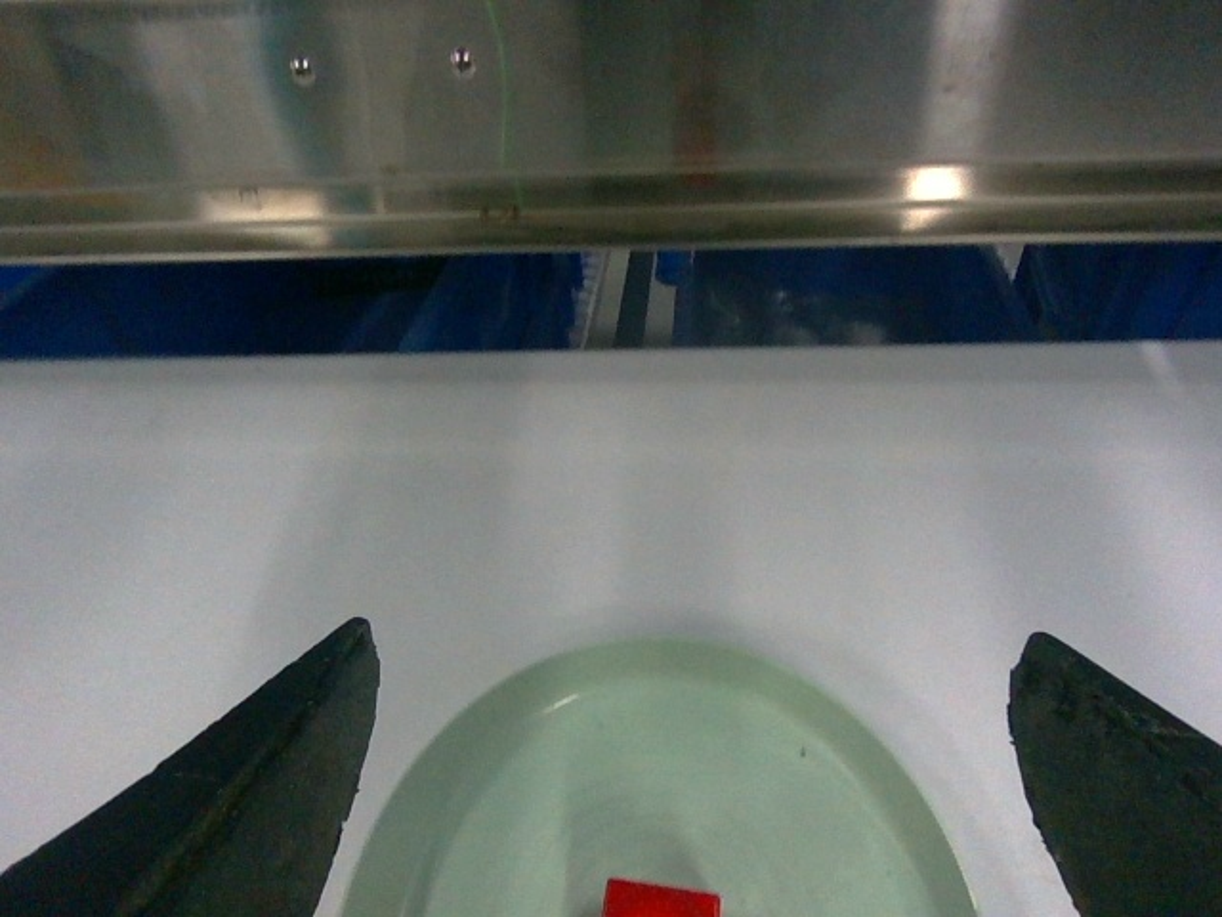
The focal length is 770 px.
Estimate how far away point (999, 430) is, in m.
0.341
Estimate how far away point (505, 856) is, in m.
0.245
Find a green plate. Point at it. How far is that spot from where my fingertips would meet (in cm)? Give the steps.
Where the fingertips would meet: at (687, 650), depth ~ 10.1 cm
Green plate: at (669, 763), depth ~ 25.8 cm
Ahead = object depth - fingertip depth = 25.8 - 10.1 = 15.7 cm
Right of the fingertips ~ 0.8 cm
Down from the fingertips ~ 7.4 cm
Distance = sqrt(ahead**2 + right**2 + down**2) = sqrt(15.7**2 + 0.8**2 + 7.4**2) = 17.4 cm
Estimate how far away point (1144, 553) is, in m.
0.299
